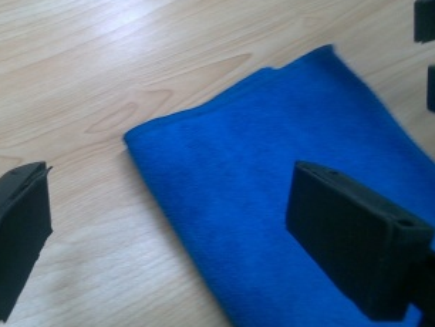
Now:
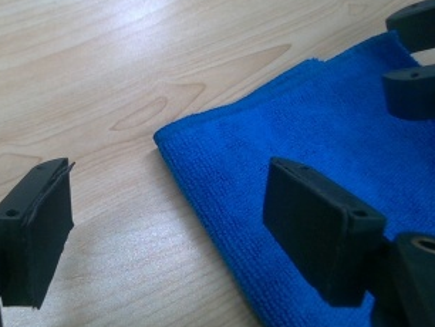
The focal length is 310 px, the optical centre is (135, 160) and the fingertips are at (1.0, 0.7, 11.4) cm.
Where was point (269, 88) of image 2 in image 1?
[228, 94]
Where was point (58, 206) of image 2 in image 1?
[32, 212]
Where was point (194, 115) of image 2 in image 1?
[158, 119]
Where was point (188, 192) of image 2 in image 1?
[152, 187]
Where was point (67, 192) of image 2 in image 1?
[43, 194]
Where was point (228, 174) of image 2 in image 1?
[187, 170]
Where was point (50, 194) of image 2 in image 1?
[20, 200]
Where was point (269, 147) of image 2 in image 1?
[226, 146]
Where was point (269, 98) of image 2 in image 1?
[228, 103]
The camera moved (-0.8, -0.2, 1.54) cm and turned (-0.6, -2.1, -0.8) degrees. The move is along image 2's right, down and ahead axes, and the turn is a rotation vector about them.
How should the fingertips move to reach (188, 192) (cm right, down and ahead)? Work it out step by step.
In image 1: (152, 187)
Lens distortion: small
With the camera's turn undone = (152, 187) rotated by (0.6, 2.1, 0.8) degrees = (163, 184)
Disparity in x = 163 - 188 = -25 px
Pixels from centre = 163 - 135 = 28 px
Depth = (focal length · move right - pixels from centre · move ahead) / disparity = (310 · (-0.8) - 28 · 1.54) / (-25) = (-248 - 43.12) / (-25) = -291.12 / (-25) = 11.6 cm
Right of the camera = (x - centre x) · depth / focal length = (188 - 135) · 11.6 / 310 = 2.0 cm
Down from the camera = (y - centre y) · depth / focal length = (192 - 160) · 11.6 / 310 = 1.2 cm
From the fingertips = (right, down, depth) - fingertips = (2.0, 1.2, 11.6) - (1.0, 0.7, 11.4) = (1.0, 0.5, 0.2) cm
Between the fingers? yes
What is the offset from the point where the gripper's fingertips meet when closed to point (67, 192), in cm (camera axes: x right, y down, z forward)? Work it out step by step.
In image 1: (43, 194)
Lens distortion: small
With the camera's turn undone = (43, 194) rotated by (0.6, 2.1, 0.8) degrees = (55, 189)
Disparity in x = 55 - 67 = -12 px
Pixels from centre = 55 - 135 = -80 px
Depth = (focal length · move right - pixels from centre · move ahead) / disparity = (310 · (-0.8) - (-80) · 1.54) / (-12) = (-248 - (-123.2)) / (-12) = -124.8 / (-12) = 10.4 cm
Right of the camera = (x - centre x) · depth / focal length = (67 - 135) · 10.4 / 310 = -2.3 cm
Down from the camera = (y - centre y) · depth / focal length = (192 - 160) · 10.4 / 310 = 1.1 cm
From the fingertips = (right, down, depth) - fingertips = (-2.3, 1.1, 10.4) - (1.0, 0.7, 11.4) = (-3.3, 0.4, -1.0) cm
Between the fingers? maybe
